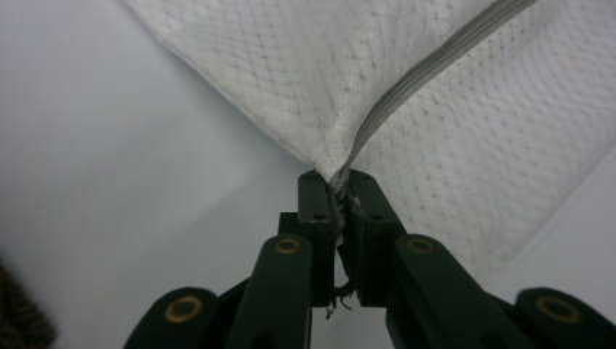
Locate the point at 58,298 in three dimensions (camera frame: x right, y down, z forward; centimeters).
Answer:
(-9.5, 4.7, 11.9)

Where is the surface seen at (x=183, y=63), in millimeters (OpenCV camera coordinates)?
(-60, -53, 150)

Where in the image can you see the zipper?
[427, 69]

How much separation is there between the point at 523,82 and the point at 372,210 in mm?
143

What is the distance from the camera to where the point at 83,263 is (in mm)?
123

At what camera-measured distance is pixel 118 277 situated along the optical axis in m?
0.123

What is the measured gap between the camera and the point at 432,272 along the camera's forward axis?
61 millimetres

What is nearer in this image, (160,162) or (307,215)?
(307,215)

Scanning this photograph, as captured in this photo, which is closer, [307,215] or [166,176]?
[307,215]

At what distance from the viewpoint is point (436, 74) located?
15.5 cm

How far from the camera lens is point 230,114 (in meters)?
0.146

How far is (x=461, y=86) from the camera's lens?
0.157m

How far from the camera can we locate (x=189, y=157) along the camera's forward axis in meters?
0.138

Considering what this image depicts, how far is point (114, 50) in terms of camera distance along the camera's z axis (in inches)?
5.92

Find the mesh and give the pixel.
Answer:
[471,146]

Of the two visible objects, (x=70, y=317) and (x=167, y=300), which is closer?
(x=167, y=300)

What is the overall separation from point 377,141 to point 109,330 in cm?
13.2

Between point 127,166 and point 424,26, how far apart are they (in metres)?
0.142

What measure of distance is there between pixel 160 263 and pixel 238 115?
7.1 centimetres
